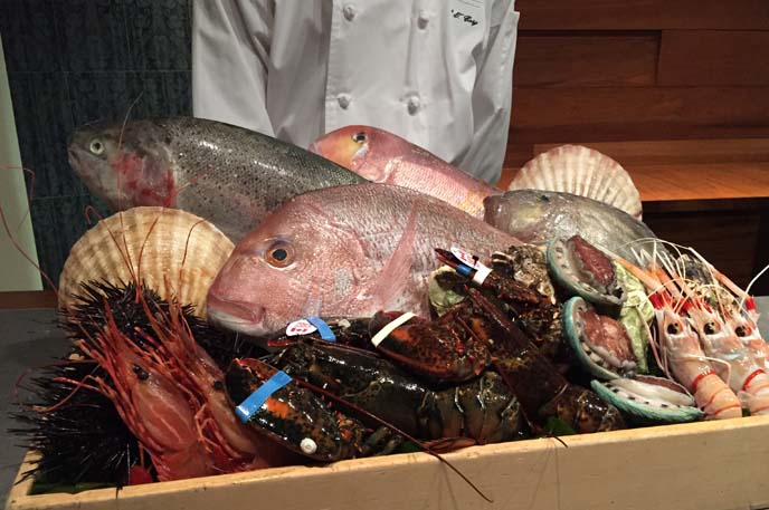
Operator: Distance from point 407,176 to the lobster at 503,359?
(A) 3.0 inches (B) 10.7 inches (C) 4.6 inches (D) 7.0 inches
Robot: B
Operator: Along the viewing direction, how far away is the lobster antenna at 397,431?
(A) 28.4 inches (B) 42.8 inches
Robot: A
Operator: Can you estimate how far the lobster antenna at 397,431 is from point 399,255?
(A) 4.0 inches (B) 6.0 inches
Robot: B
Operator: From the viewpoint of this shot, is the lobster at 503,359 under 50 inches away?
(A) Yes (B) No
Robot: A
Operator: Depth reading at point 683,323?
(A) 60.7 inches (B) 32.4 inches
Robot: B
Operator: What's the distance from my viewpoint to point 636,302?
(A) 50.1 inches (B) 21.1 inches (C) 32.5 inches (D) 13.7 inches
Robot: C
Operator: Please report the distance between the lens and point 407,176.
(A) 57.6 inches (B) 38.6 inches
Robot: B
Operator: Point 399,255: more than 40 inches from the lens or not?
(A) No (B) Yes
Robot: A
